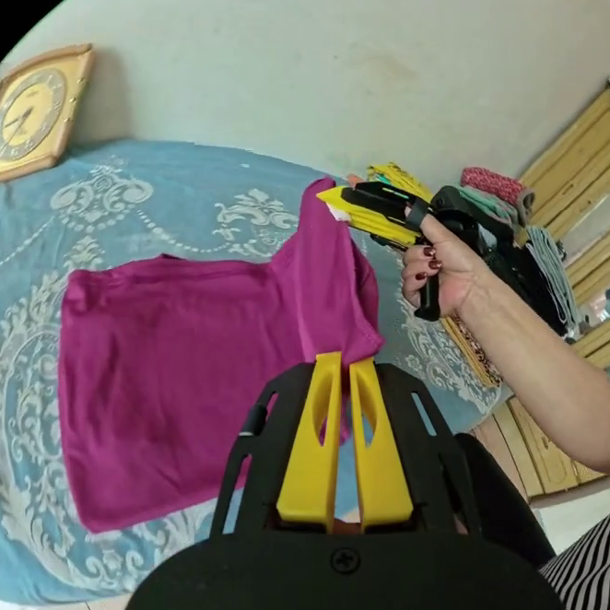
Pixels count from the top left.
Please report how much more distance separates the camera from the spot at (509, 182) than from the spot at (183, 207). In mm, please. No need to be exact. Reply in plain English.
The spot at (509, 182) is farther by 454 mm.
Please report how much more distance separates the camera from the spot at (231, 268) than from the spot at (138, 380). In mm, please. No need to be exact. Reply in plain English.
The spot at (231, 268) is farther by 207 mm.
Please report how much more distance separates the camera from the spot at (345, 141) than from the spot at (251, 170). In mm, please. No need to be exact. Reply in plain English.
The spot at (345, 141) is farther by 223 mm.
